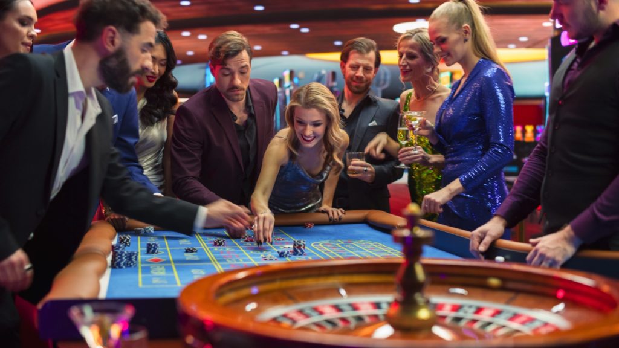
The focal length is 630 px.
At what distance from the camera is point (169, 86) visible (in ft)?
11.8

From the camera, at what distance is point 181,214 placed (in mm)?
2164

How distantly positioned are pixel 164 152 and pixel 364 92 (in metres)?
1.23

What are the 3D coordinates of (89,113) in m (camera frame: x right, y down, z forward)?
(-0.73, -0.20, 2.09)

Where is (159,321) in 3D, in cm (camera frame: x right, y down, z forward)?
(-33, 32, 139)

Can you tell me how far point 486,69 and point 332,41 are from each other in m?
9.63

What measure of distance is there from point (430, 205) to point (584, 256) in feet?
2.79

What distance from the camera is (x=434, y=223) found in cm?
260

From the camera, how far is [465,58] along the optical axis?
274 cm

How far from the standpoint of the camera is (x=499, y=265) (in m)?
1.02

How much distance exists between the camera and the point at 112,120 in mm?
2277

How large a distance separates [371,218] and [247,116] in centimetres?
100

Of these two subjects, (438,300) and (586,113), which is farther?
(586,113)

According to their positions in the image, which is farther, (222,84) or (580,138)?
(222,84)

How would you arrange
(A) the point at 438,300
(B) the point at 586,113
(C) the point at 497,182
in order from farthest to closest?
(C) the point at 497,182, (B) the point at 586,113, (A) the point at 438,300

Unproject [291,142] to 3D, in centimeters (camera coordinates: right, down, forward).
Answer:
(-9, -16, 326)

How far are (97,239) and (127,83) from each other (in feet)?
1.91

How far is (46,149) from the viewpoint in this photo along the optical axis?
1865mm

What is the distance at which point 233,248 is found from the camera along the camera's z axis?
93.8 inches

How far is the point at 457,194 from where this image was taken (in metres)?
2.72

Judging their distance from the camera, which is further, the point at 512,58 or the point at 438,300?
the point at 512,58

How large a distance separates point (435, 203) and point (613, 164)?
849 millimetres

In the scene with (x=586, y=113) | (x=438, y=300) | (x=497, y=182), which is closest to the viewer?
(x=438, y=300)
